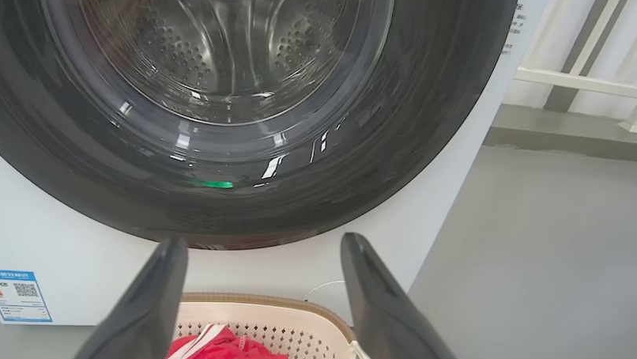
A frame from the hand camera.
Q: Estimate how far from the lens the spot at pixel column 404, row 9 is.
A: Close to 36.7 centimeters.
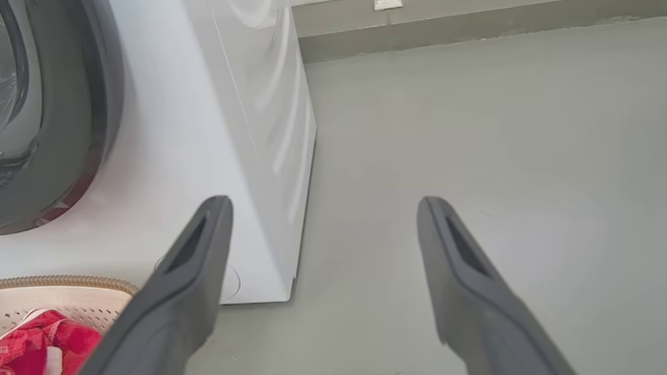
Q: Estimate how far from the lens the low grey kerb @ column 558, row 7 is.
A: Close to 116.3 centimeters.
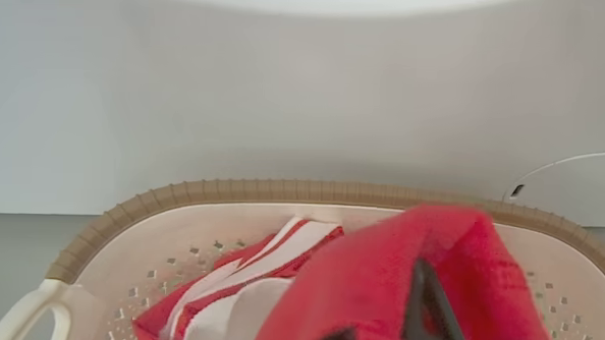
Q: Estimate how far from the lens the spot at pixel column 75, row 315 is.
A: Close to 27.4 centimeters.
